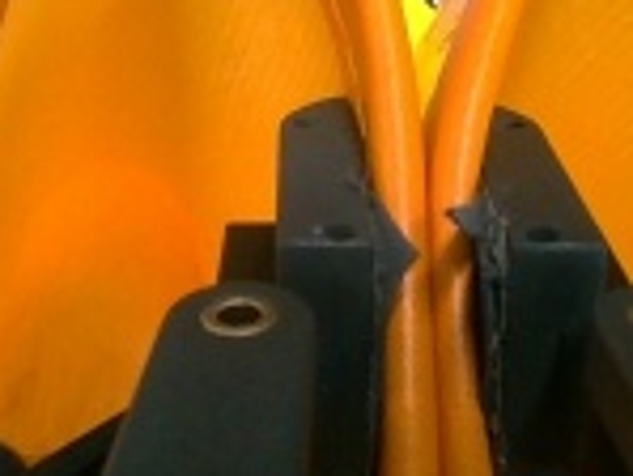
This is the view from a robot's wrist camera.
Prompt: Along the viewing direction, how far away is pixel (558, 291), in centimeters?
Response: I'd estimate 8.3 cm.

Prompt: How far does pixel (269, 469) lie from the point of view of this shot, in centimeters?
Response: 6.1 cm, roughly.

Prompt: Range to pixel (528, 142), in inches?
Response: That's 4.1 in.

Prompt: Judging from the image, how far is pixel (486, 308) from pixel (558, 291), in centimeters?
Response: About 0.8 cm.

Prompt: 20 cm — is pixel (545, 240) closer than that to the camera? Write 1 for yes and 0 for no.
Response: 1

